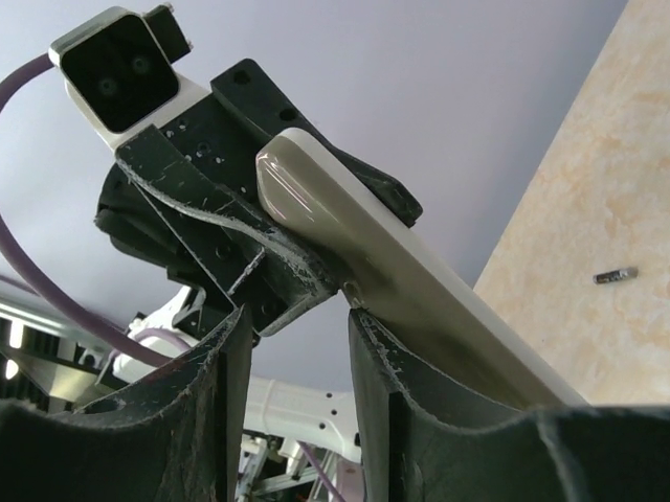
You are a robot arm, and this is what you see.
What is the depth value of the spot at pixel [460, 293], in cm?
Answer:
12.3 centimeters.
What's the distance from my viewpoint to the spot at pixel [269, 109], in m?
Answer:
0.186 meters.
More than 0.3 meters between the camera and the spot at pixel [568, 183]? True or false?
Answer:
True.
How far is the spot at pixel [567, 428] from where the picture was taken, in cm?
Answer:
3.4 centimeters.
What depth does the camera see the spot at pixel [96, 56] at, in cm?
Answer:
18.7 centimeters.
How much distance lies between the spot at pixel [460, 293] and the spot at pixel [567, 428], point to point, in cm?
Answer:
9.0 centimeters.
